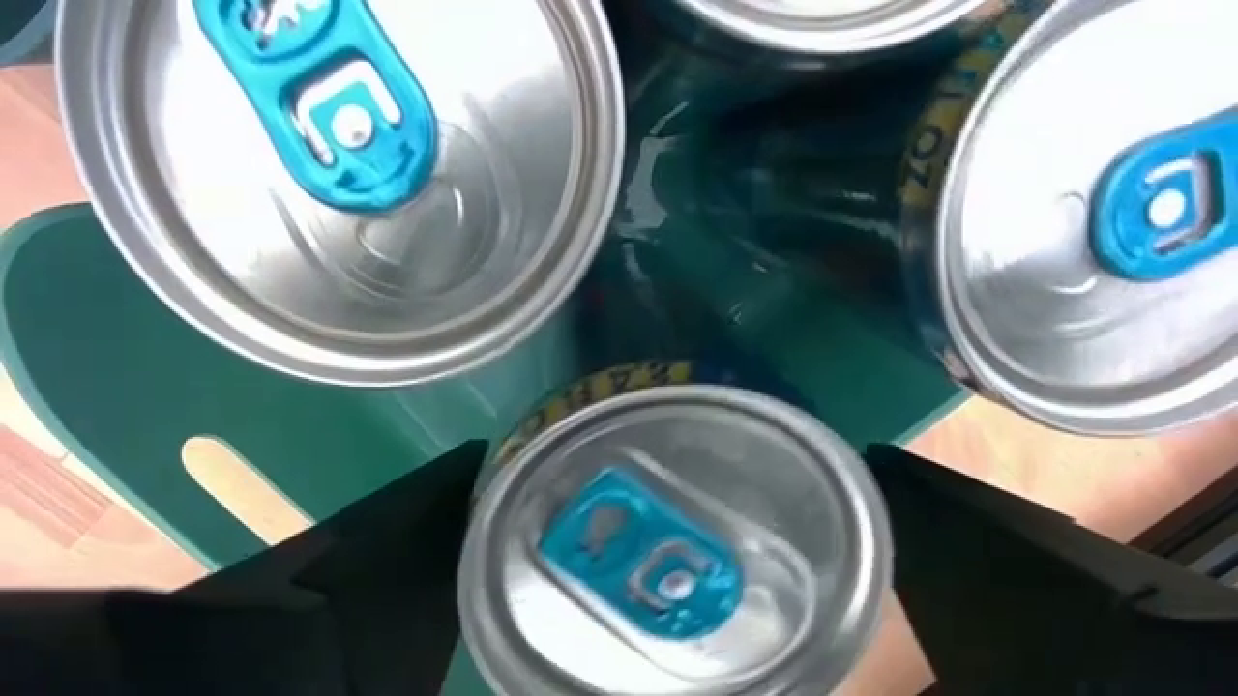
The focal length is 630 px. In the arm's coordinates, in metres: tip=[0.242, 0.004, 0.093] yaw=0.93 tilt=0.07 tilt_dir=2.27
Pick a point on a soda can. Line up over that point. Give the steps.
Soda can: pixel (1068, 194)
Where the gripper would land: (681, 458)
Gap right in the picture ≈ 0.037 m
Gap up in the picture ≈ 0.046 m
Picture right, in the arm's axes = (cos(yaw), sin(yaw)) = (cos(0.93), sin(0.93)) = (0.598, 0.802)
Picture up, in the arm's axes = (-sin(yaw), cos(yaw)) = (-0.802, 0.598)
Move = gap right · picture right + gap up · picture up = 0.037 · (0.598, 0.802) + 0.046 · (-0.802, 0.598) = (-0.015, 0.057) m
Target = tip + move = (0.242, 0.004) + (-0.015, 0.057) = (0.227, 0.061) m
Length of the move = √((-0.015)² + 0.057²) = 0.059 m
Lined up to begin with (within 0.02 m)? 0.059 ≥ 0.02, so no
